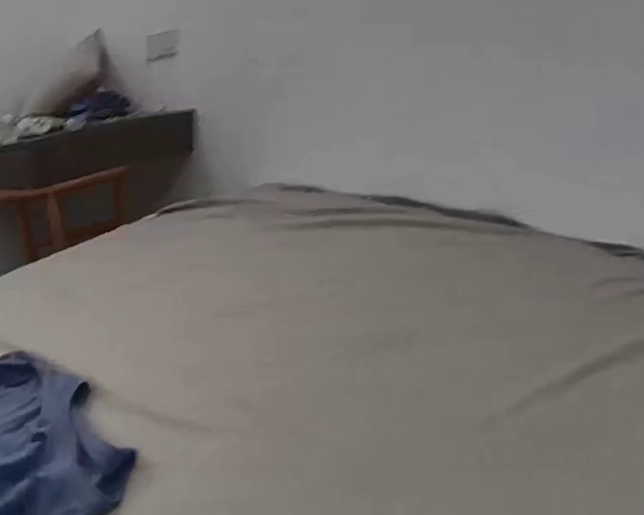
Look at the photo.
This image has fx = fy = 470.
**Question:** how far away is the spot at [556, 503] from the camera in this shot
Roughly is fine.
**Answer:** approx. 32 cm

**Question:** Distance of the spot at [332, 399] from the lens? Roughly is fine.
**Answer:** approx. 47 cm

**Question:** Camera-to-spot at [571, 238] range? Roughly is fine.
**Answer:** approx. 104 cm

